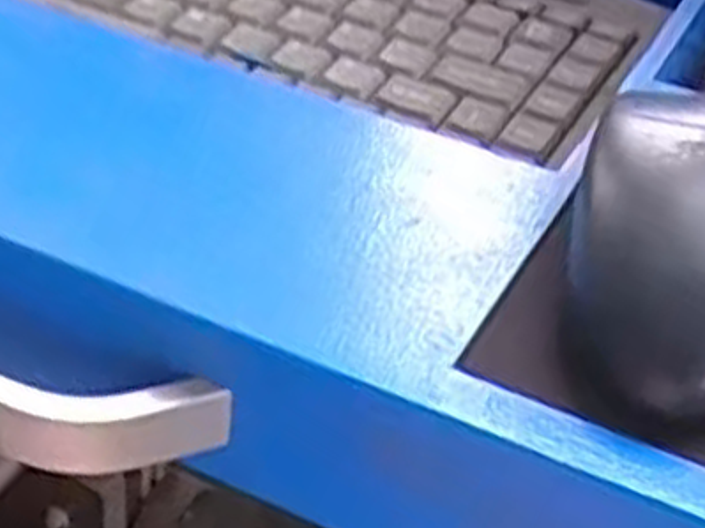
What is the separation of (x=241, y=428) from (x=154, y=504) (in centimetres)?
36.5

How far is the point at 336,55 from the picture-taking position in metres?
0.409

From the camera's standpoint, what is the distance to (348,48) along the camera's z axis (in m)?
0.413

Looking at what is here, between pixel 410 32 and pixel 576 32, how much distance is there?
5.5 cm

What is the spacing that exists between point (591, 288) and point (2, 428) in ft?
0.430

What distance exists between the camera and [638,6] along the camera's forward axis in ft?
1.446

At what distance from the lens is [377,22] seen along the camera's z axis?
0.427 metres

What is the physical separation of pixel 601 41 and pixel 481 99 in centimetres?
5.5

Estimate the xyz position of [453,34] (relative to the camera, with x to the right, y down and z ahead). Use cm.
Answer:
(3.3, -7.5, 42.3)

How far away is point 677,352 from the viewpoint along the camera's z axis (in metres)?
0.260

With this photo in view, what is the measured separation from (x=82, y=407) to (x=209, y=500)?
38.4 centimetres

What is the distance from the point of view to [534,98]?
0.396 meters

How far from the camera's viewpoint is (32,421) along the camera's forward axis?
27.8cm

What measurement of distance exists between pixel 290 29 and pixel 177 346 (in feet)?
0.529

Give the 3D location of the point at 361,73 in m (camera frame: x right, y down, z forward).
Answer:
(0.003, -0.059, 0.402)

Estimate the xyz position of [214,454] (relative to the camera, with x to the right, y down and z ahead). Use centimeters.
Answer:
(-3.1, 4.3, 28.7)

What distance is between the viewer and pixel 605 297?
268 millimetres

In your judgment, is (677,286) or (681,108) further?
(681,108)

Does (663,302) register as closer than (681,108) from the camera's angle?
Yes

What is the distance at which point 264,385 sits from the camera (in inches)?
11.17
